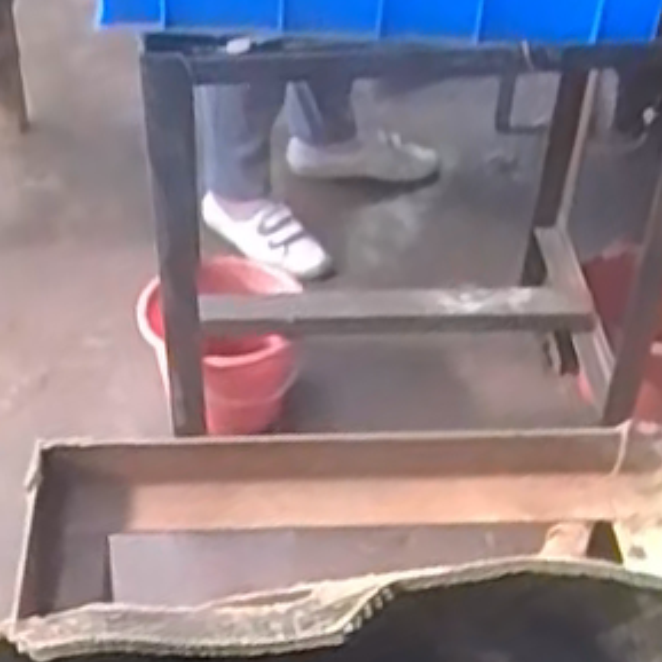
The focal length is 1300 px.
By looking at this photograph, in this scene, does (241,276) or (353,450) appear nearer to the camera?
(353,450)

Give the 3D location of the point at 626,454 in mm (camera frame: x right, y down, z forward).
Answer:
(173, 72, 766)

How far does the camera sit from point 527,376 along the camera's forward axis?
1.882m

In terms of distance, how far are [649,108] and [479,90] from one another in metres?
0.715

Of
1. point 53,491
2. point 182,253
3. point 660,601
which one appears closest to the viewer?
point 660,601

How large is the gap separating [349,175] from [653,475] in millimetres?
1540

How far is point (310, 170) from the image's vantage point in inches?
88.48

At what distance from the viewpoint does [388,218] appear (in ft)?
7.378

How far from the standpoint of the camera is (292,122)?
7.066ft

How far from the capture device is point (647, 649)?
19.94 inches

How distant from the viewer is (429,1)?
115.9cm

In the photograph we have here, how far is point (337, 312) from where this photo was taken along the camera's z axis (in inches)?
63.32

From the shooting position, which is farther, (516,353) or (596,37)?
(516,353)

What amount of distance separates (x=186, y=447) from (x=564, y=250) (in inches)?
42.58

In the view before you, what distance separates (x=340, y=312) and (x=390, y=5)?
527 millimetres

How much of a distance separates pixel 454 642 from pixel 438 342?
54.01 inches

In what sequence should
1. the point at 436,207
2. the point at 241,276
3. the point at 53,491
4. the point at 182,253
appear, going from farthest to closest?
1. the point at 436,207
2. the point at 241,276
3. the point at 182,253
4. the point at 53,491

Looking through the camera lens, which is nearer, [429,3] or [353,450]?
[353,450]

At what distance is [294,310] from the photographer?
5.334ft

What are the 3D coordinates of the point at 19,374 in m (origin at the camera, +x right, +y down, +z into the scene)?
(-0.454, 0.063, 1.882)

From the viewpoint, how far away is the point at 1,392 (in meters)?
1.878

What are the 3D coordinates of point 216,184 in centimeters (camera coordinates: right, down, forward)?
(-18.6, -23.8, 211.4)

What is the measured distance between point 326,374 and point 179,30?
0.821m
